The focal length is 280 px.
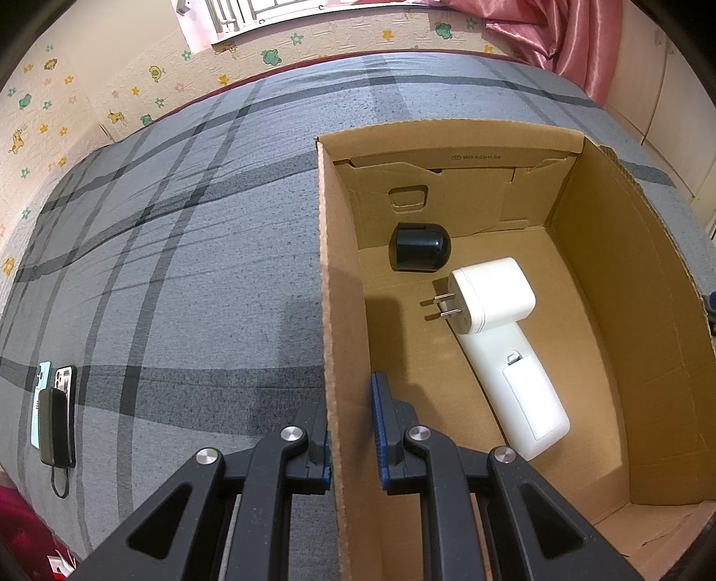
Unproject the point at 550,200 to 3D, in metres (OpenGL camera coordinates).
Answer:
(0.181, 0.088, -0.207)

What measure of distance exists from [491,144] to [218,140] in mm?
496

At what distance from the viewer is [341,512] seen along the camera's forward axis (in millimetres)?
61

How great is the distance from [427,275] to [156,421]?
27.5 centimetres

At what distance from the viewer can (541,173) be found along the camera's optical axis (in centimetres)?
18.2

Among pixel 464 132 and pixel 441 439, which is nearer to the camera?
pixel 441 439

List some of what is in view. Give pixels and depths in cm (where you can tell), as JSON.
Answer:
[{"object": "white remote", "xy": [524, 393], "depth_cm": 14.4}, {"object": "black cap", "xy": [418, 253], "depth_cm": 20.5}, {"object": "large white charger", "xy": [493, 294], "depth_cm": 16.0}, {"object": "cardboard box", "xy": [629, 276]}]

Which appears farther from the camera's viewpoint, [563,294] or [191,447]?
[563,294]

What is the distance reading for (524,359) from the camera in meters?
0.156

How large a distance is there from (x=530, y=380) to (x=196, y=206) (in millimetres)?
433

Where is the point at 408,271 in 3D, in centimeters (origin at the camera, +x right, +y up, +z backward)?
(4.2, 1.6, -22.6)

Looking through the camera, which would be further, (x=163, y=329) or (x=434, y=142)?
(x=163, y=329)

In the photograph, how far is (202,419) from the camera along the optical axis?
0.182 m

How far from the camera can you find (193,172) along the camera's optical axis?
0.395 metres

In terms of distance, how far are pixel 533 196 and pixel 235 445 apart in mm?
323

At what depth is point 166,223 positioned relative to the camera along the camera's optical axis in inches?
13.02

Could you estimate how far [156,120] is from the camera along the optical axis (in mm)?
899

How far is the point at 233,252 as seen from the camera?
0.274 m
